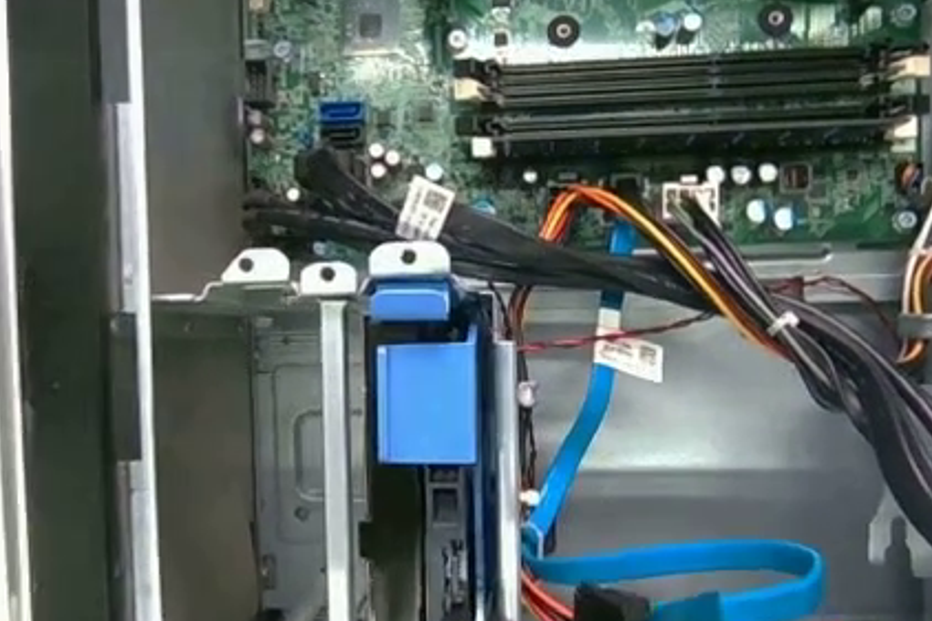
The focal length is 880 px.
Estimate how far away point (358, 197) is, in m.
0.271
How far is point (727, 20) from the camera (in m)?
0.313
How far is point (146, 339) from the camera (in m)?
0.188
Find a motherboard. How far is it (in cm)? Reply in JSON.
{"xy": [506, 18], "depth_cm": 32.3}
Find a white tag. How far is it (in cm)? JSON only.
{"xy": [429, 202], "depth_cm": 25.6}
